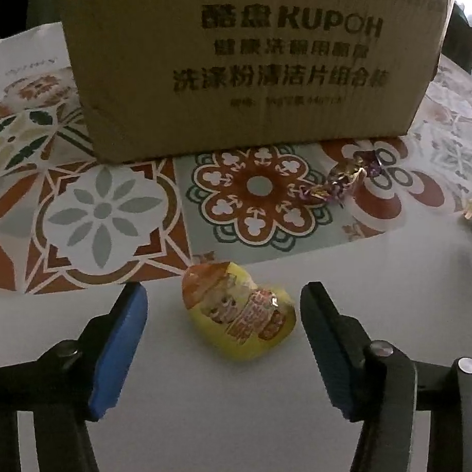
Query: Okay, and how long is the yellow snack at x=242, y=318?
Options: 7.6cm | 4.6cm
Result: 4.6cm
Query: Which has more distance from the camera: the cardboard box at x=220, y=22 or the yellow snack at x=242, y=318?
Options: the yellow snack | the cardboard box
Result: the cardboard box
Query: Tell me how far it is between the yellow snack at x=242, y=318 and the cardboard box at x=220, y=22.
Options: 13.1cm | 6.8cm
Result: 13.1cm
